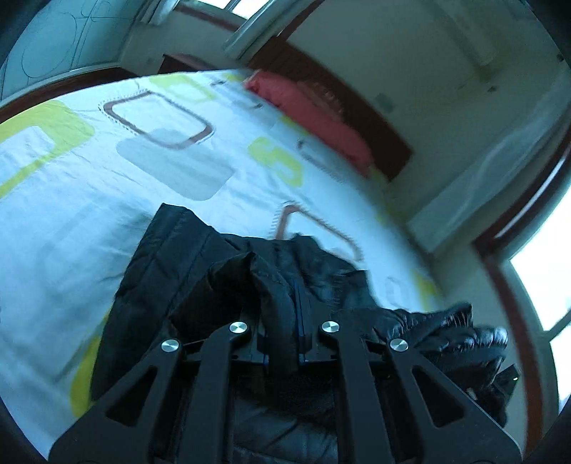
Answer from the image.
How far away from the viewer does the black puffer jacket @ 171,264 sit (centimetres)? 18 cm
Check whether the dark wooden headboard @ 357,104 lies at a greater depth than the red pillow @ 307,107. yes
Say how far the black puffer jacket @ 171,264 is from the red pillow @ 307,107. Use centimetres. 117 cm
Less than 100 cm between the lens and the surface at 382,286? yes
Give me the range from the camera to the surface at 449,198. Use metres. 0.74 m
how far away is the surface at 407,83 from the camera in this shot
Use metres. 1.26 m
